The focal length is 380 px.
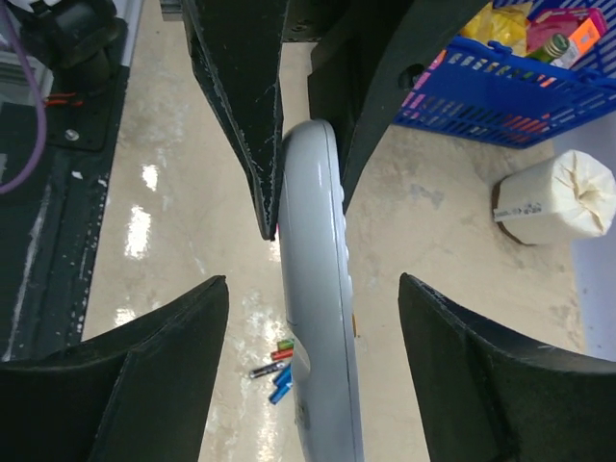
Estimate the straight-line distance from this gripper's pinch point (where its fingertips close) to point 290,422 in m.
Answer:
0.36

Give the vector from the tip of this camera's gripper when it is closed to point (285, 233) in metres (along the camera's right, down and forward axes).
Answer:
(-0.009, -0.019, -0.014)

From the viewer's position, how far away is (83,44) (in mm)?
381

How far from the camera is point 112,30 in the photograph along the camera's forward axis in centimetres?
40.0

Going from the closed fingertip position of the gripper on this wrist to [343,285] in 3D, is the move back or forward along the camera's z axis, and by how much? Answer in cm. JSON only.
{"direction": "back", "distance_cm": 1.9}

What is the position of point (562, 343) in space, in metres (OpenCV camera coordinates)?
(0.376, 0.162, 0.569)

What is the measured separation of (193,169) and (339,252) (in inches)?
16.14

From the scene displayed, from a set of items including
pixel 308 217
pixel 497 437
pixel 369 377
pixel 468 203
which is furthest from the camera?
pixel 468 203

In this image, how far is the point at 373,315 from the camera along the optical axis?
0.51m

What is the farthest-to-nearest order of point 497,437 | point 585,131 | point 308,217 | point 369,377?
1. point 585,131
2. point 369,377
3. point 308,217
4. point 497,437

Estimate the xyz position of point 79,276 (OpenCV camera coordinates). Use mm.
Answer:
(-267, 45, 424)

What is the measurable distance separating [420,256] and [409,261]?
1.9 cm

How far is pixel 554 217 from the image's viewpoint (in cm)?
49.4

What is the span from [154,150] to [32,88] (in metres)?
0.14

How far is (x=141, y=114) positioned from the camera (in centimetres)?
49.4

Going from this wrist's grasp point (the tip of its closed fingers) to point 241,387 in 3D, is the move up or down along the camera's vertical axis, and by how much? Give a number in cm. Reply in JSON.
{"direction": "down", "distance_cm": 15.8}

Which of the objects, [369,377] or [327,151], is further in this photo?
[369,377]

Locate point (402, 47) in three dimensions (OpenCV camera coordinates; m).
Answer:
(0.023, -0.050, 0.100)

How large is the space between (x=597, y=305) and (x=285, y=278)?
66.4 cm

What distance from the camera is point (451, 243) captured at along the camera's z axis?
56.4 centimetres

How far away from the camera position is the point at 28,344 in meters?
0.39

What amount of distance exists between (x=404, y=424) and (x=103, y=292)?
399 mm

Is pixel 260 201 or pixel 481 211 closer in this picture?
pixel 260 201

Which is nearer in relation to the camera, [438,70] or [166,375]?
[166,375]

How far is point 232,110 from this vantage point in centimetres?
10.6

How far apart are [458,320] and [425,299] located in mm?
18

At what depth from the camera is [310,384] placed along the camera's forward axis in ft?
0.43
